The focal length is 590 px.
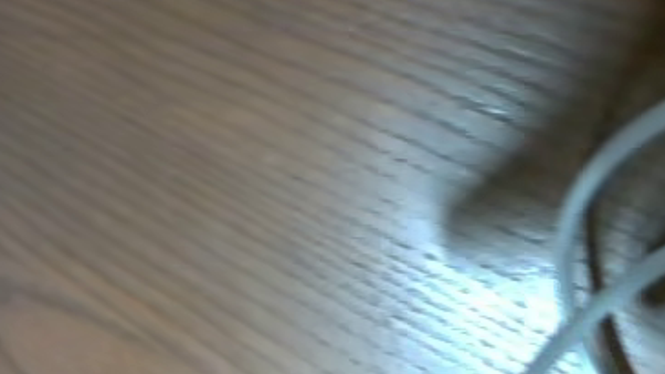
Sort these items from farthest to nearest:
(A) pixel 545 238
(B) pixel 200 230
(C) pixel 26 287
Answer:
(C) pixel 26 287, (B) pixel 200 230, (A) pixel 545 238

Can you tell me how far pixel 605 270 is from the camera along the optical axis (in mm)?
103

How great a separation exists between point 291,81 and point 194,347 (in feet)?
0.292

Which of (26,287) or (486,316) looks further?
(26,287)

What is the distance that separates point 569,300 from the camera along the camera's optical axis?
0.108 meters

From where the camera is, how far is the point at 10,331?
9.11 inches

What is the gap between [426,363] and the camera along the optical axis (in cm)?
13.1

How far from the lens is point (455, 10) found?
4.12 inches

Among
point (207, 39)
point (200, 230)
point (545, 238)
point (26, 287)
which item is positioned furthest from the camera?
point (26, 287)

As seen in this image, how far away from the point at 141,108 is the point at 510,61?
0.094 meters

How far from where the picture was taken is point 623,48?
9.1cm

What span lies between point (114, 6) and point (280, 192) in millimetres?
59

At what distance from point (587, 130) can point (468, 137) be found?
0.071 feet

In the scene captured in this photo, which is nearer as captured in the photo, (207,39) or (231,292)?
(207,39)

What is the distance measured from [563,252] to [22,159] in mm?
160

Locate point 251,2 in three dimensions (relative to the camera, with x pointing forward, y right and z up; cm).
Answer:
(12.8, -1.6, 3.7)

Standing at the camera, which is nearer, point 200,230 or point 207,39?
point 207,39

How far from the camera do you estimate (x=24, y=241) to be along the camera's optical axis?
8.05 inches

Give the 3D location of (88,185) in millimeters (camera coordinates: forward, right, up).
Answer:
(176, -68, 0)

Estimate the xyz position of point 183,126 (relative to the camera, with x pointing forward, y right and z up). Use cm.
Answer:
(14.9, -3.5, 1.4)

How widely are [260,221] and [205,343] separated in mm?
49

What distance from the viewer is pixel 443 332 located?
0.126 meters

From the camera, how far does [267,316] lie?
6.08 inches
